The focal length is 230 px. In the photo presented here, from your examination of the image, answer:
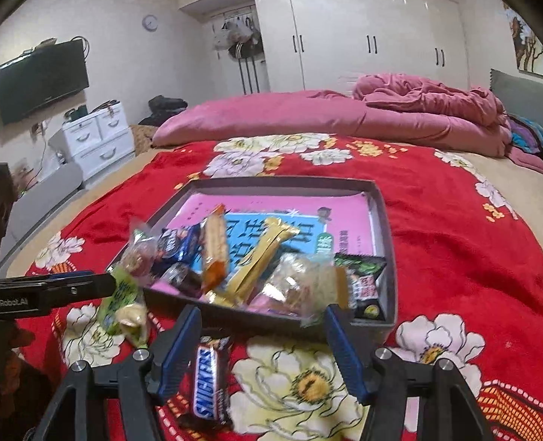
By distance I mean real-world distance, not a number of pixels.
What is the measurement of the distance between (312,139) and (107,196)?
1.742 ft

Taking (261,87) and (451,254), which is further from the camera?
(261,87)

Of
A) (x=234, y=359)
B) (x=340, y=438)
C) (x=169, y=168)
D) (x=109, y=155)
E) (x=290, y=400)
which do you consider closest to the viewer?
(x=340, y=438)

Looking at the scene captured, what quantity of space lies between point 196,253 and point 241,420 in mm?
181

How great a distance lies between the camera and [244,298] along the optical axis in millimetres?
196

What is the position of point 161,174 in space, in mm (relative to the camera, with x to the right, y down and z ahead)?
(-271, -122, 524)

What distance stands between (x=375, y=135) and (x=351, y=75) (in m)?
2.093

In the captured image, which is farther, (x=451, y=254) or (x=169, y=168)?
(x=169, y=168)

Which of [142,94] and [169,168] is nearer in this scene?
[169,168]

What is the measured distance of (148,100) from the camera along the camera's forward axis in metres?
1.928

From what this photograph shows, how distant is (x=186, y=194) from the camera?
1.238ft

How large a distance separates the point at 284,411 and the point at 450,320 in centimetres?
15.4

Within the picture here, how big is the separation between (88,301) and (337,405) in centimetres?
29.0

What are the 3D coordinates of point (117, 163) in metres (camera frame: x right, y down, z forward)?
(-1.098, -0.447, 1.360)

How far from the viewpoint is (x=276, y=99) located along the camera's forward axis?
28.89 inches

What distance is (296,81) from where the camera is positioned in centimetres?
229.9

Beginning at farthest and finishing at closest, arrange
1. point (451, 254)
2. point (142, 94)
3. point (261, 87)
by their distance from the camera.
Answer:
point (261, 87) > point (142, 94) > point (451, 254)

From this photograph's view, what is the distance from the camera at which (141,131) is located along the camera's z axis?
156.4 centimetres

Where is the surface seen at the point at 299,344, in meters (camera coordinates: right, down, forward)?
(0.023, 0.098, 0.162)

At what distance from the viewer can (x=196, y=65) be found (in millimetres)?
2520

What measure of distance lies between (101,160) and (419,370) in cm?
175.6

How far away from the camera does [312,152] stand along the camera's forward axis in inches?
19.30

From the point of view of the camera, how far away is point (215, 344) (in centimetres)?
15.7
